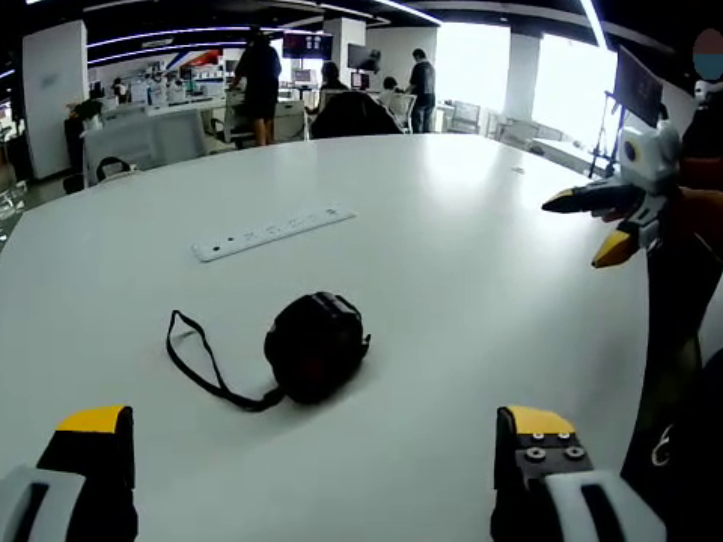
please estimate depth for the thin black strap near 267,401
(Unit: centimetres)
25.8cm.
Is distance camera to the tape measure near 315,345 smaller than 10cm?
No.
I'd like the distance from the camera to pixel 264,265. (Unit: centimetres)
43.1cm.
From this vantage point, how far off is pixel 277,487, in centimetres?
19.7cm.
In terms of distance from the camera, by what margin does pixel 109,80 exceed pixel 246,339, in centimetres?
354.7cm.
